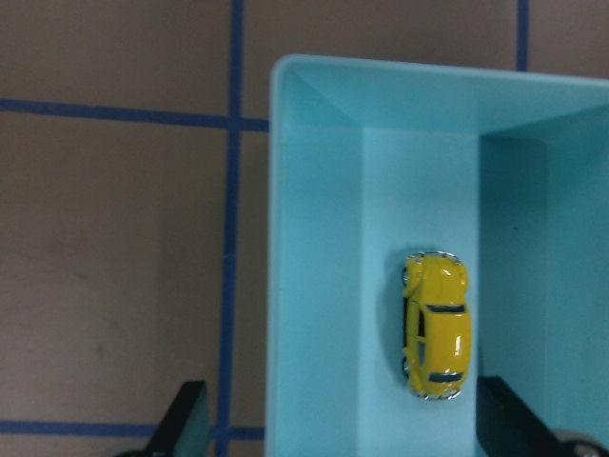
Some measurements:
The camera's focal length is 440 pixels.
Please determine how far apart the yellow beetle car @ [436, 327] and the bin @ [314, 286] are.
3.7 inches
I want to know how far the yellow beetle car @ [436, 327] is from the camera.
12.0 inches
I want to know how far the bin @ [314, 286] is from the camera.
13.5 inches
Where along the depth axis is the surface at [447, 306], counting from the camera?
12.3 inches
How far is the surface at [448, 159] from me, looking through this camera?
14.1 inches
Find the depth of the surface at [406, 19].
14.2 inches
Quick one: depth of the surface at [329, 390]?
13.5 inches
